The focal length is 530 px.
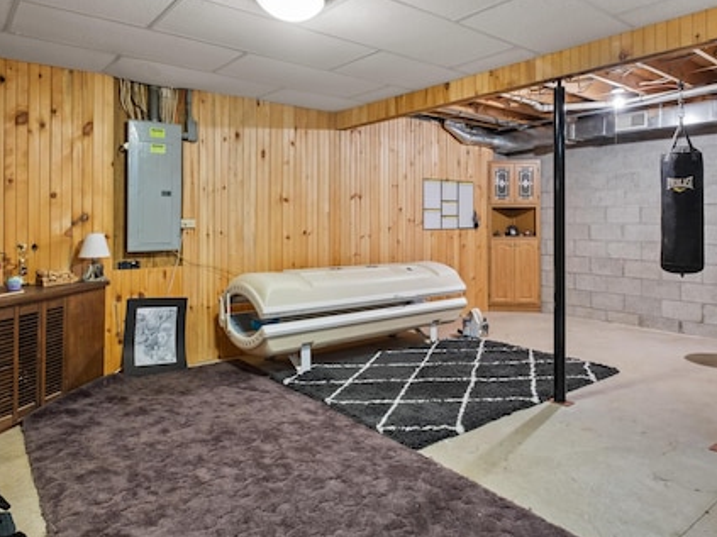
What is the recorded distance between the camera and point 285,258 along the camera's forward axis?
5.28 metres

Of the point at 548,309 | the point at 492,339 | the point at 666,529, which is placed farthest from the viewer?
the point at 548,309

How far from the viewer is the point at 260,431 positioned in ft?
10.6

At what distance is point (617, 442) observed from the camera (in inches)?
115

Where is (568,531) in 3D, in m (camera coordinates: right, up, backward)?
(0.86, -1.06, -2.15)

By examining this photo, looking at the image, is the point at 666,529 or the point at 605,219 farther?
the point at 605,219

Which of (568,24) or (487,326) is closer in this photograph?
(568,24)

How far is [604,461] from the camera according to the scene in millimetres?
2721

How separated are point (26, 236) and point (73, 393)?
1.17 meters

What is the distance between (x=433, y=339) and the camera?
5215mm

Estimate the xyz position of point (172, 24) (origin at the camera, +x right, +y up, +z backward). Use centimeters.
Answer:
(-109, 143, -307)

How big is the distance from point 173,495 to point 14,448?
1.17 m

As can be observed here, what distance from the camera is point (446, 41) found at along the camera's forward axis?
325 cm

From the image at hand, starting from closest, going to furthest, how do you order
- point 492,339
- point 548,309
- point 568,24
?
1. point 568,24
2. point 492,339
3. point 548,309

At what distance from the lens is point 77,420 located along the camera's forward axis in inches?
134

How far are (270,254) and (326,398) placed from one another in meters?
1.89

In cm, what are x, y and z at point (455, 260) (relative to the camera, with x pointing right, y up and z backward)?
(125, 12, -666)

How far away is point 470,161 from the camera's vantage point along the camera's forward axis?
22.3 feet

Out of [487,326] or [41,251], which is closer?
[41,251]

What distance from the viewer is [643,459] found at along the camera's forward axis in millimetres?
2721

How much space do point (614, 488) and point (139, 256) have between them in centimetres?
381

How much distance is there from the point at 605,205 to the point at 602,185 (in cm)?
26

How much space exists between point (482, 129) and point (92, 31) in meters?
4.89
